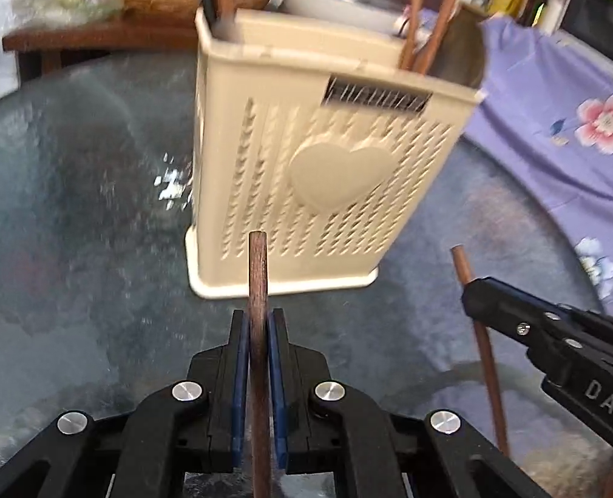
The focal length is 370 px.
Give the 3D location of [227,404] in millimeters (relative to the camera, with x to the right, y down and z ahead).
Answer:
(-17, 35, 78)

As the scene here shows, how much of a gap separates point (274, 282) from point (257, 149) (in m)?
0.11

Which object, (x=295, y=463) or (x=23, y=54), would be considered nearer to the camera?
(x=295, y=463)

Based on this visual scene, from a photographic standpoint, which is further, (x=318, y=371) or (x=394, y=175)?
(x=394, y=175)

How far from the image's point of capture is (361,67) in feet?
0.45

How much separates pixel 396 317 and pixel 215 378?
7.74 inches

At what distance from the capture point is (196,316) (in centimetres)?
21.9

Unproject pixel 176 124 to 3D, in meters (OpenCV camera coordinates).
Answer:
(-0.135, -0.131, 0.360)

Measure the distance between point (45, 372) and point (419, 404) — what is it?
8.85 inches

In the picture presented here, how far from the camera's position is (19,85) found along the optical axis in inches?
23.62

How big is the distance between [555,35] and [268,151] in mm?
1177

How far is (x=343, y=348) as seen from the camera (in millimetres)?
233

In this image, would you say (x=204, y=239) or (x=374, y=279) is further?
(x=374, y=279)

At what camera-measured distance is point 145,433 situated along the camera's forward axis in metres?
0.06

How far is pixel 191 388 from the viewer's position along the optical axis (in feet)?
0.26

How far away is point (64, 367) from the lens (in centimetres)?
16.9

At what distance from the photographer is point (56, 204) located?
244mm
